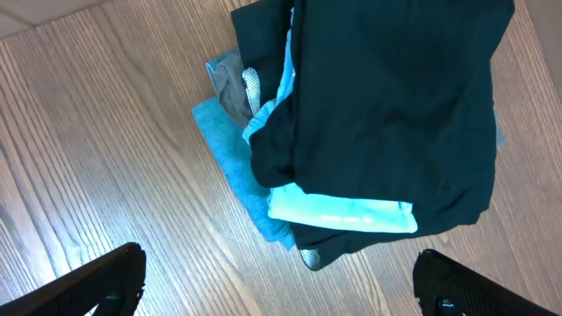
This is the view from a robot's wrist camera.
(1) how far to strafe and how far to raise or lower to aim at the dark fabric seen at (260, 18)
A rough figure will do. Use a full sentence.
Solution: Relative to where the gripper currently aims, the dark fabric seen at (260, 18) lies 21 millimetres left and 73 millimetres up.
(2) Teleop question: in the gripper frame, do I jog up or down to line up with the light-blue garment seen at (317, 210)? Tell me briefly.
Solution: Go down.
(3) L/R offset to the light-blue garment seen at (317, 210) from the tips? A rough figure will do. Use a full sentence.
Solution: The side offset from the fingertips to the light-blue garment seen at (317, 210) works out to 35 millimetres right.
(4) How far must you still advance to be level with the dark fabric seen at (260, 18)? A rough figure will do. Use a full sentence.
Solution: Projected onto the approach axis, the distance from the fingertips to the dark fabric seen at (260, 18) comes to 242 millimetres.
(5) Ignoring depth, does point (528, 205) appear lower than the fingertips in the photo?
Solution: No.
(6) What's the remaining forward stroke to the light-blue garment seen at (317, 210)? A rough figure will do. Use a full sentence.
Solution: Only counting the approach direction, the light-blue garment seen at (317, 210) is forward of the fingertip plane by 155 millimetres.
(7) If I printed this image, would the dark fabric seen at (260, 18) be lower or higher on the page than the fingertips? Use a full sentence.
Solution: The dark fabric seen at (260, 18) is higher in the image.
